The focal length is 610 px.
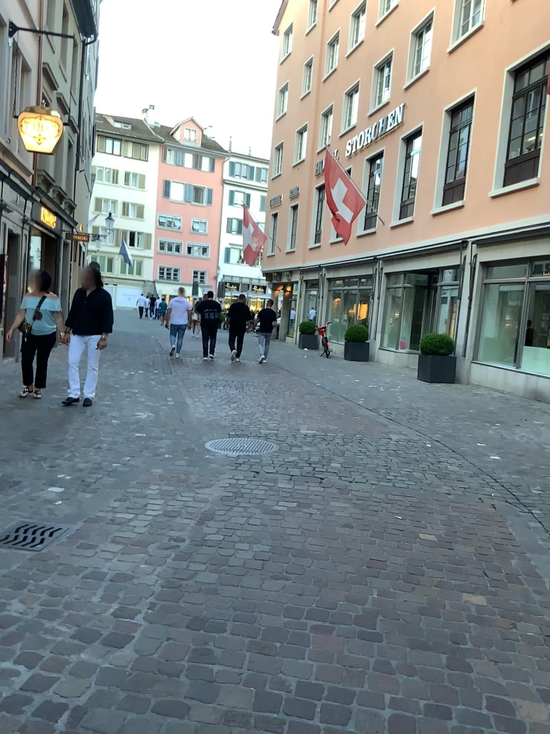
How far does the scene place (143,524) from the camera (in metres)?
3.47

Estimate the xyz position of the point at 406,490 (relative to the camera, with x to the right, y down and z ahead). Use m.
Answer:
(1.00, 0.99, 4.61)

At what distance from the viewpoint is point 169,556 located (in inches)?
120

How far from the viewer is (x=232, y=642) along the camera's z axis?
2.30m

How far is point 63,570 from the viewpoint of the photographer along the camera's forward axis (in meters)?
2.80

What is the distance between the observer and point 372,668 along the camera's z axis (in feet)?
7.23

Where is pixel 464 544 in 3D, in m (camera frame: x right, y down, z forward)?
(1.11, 1.09, 3.58)

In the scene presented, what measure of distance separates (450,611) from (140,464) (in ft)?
8.88

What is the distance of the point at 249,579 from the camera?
9.38 feet

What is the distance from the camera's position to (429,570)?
3150mm

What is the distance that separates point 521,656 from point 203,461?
2.99 metres

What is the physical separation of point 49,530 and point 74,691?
1.44m

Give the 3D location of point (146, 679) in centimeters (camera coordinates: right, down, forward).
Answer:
(-43, 107, 204)

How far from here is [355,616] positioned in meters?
2.58

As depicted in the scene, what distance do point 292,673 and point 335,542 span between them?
4.37ft

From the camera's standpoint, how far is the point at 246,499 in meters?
4.09
